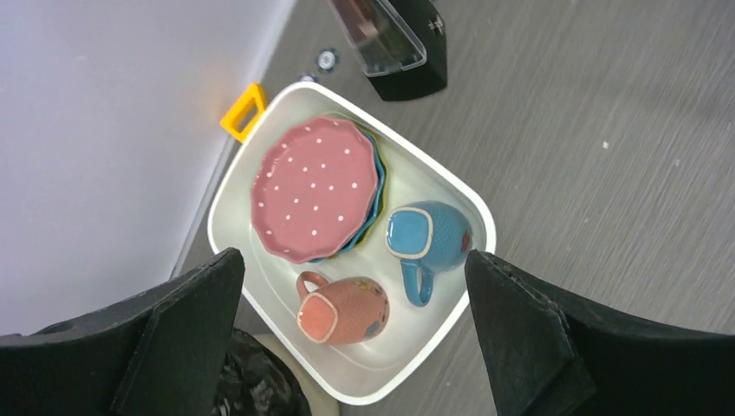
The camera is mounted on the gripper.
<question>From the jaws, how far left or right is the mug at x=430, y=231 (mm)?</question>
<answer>right by 63 mm</answer>
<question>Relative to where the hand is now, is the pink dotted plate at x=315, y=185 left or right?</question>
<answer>left</answer>
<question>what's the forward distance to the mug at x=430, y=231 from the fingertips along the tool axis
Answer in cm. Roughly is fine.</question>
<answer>13 cm</answer>
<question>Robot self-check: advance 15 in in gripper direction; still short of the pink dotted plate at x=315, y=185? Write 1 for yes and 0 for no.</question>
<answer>0</answer>
